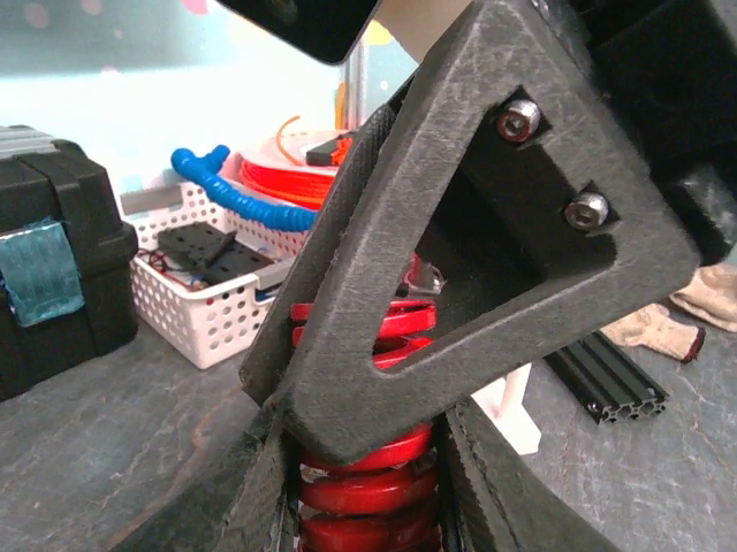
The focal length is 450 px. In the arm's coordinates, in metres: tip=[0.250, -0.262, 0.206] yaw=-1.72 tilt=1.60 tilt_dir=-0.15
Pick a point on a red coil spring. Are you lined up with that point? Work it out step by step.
Red coil spring: pixel (374, 505)
Where the gripper would land, going straight down: (378, 438)
Offset right in the image ≈ 0.000 m
Offset up in the image ≈ -0.018 m
Image right, in the arm's axes = (cos(yaw), sin(yaw)) = (cos(-1.72), sin(-1.72)) = (-0.149, -0.989)
Image up, in the arm's axes = (-sin(yaw), cos(yaw)) = (0.989, -0.149)
Move = offset right * image right + offset up * image up = 0.000 * (-0.149, -0.989) + (-0.018) * (0.989, -0.149) = (-0.018, 0.003) m
Target = tip + move = (0.250, -0.262) + (-0.018, 0.003) = (0.232, -0.259) m
Distance to move = sqrt((-0.018)^2 + 0.003^2) = 0.018 m
Lined up (within 0.02 m)? 0.018 < 0.02, so yes
